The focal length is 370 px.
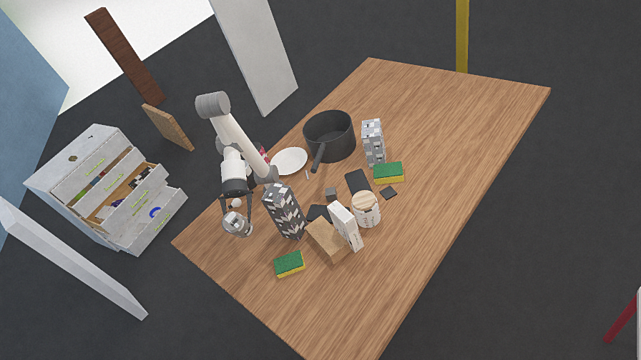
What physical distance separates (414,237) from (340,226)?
0.780 feet

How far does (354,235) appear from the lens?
1.11 metres

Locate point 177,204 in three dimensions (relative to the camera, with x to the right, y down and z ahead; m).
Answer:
(-1.064, 0.184, 2.750)

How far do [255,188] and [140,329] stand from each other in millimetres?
1337

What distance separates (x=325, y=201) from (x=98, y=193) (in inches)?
70.06

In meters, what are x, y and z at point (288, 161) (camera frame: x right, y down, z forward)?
(-0.133, -0.079, 1.538)

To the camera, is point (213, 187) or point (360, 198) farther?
point (213, 187)

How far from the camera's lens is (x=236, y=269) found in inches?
48.70

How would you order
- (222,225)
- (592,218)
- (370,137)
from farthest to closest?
1. (592,218)
2. (370,137)
3. (222,225)

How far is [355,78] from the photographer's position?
6.020ft

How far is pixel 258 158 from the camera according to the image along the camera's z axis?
124.8cm

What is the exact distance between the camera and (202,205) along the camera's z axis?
274.4cm

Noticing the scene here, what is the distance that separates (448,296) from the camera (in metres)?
1.82

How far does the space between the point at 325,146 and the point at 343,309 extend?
0.60 meters

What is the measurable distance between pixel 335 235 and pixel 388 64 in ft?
3.46

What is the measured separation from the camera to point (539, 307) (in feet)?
5.52

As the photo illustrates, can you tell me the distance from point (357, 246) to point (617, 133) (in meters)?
2.04

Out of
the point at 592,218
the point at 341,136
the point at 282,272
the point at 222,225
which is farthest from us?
the point at 592,218

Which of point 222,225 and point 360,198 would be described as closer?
point 222,225

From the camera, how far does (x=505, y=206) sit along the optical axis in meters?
2.08

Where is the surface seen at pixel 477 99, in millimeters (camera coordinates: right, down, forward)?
(637, -326, 1496)

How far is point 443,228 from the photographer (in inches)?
44.81

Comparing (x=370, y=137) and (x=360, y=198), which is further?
(x=370, y=137)
